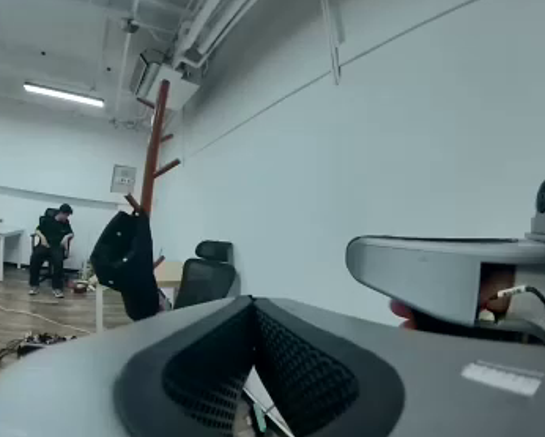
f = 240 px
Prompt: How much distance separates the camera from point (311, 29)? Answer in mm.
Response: 1380 millimeters.

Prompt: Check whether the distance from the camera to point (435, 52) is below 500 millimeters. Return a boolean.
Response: False

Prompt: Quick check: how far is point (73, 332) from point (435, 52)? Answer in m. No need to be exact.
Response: 3.48 meters.

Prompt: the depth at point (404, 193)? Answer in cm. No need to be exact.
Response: 95 centimeters.

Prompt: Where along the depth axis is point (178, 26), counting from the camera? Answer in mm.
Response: 1985 millimeters.

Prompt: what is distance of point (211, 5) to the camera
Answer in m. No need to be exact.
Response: 1.30 meters.

